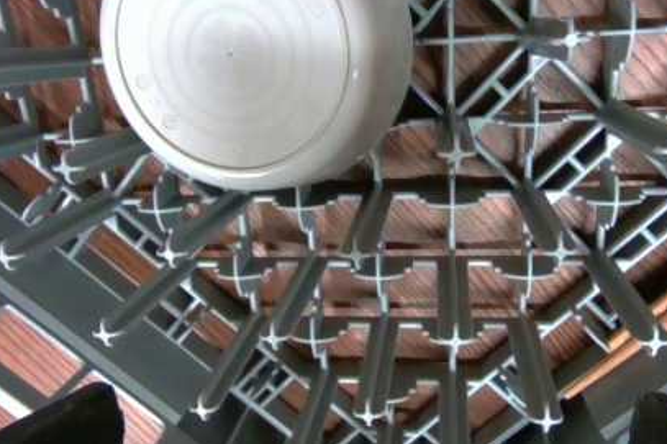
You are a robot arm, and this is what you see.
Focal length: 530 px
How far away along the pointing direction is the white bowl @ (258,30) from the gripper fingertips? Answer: 11.3 cm
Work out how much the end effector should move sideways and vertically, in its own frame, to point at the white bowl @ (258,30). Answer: left 3.9 cm and up 5.3 cm
